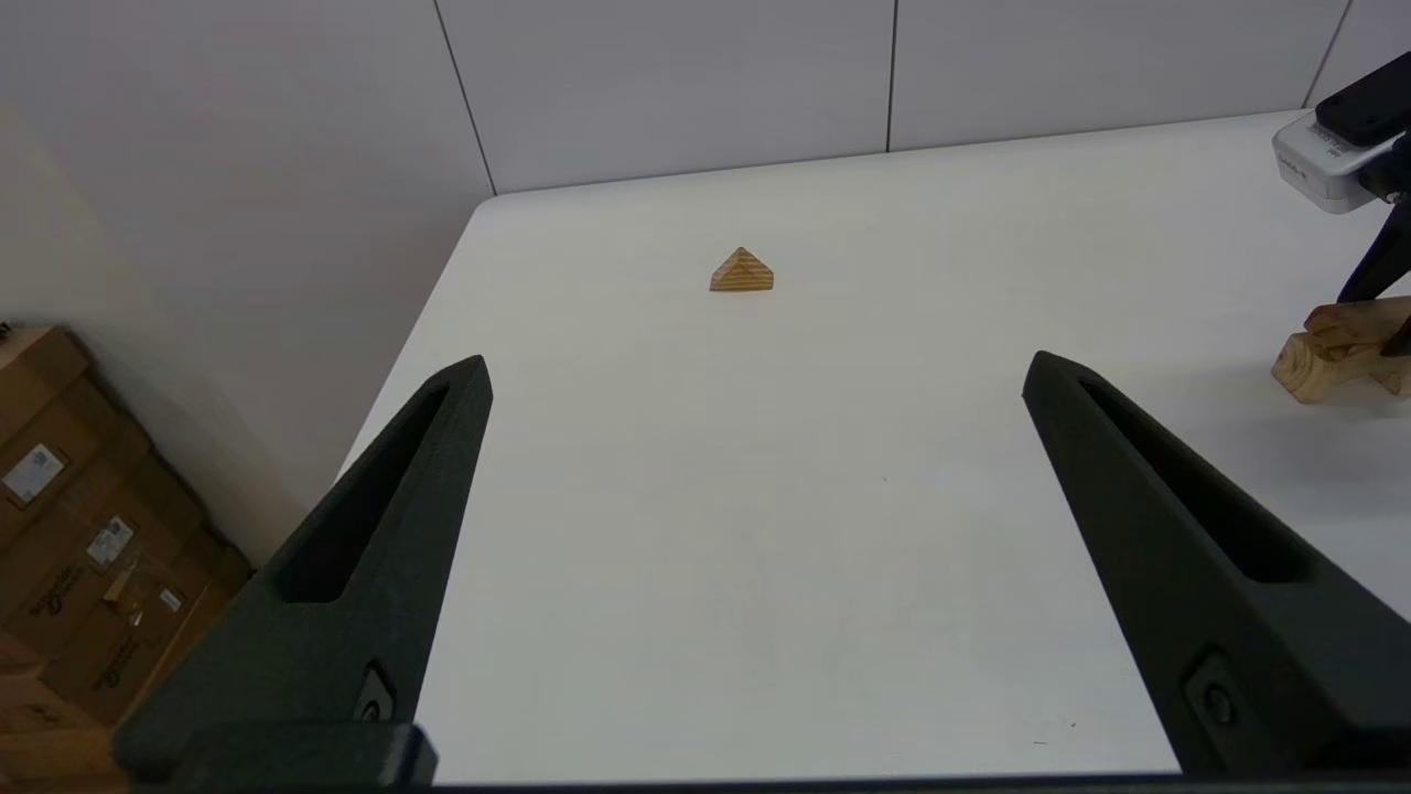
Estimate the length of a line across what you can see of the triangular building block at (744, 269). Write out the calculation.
Real span ~ 4.1 cm
Edges: (717, 269), (771, 269)
Apparent span = 771 - 717 = 54 px
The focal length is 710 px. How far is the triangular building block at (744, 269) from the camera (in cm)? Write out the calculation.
Depth = focal length * real span / apparent span = 710 * 4.1 / 54 = 53.9 cm
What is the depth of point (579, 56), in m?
0.645
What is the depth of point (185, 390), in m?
0.959
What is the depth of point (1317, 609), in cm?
6.9
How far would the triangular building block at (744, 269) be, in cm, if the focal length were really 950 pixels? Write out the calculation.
Depth = focal length * real span / apparent span = 950 * 4.1 / 54 = 72.1 cm
